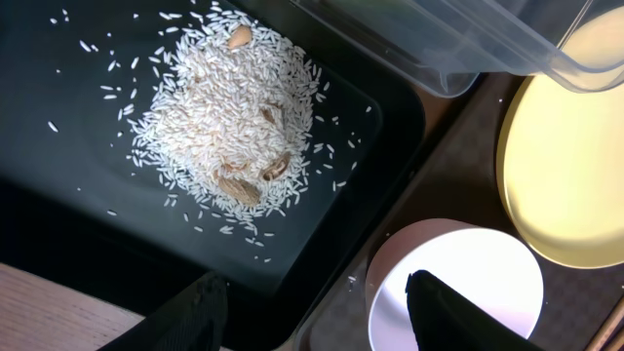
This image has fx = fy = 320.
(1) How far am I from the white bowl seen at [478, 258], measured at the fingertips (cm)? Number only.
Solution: 17.5
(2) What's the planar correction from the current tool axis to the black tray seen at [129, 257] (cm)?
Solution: left 12.0 / down 6.6
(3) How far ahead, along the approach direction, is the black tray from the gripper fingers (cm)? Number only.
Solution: 8.9
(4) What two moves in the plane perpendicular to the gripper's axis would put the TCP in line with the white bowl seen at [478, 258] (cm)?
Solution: right 11.6 / down 7.9
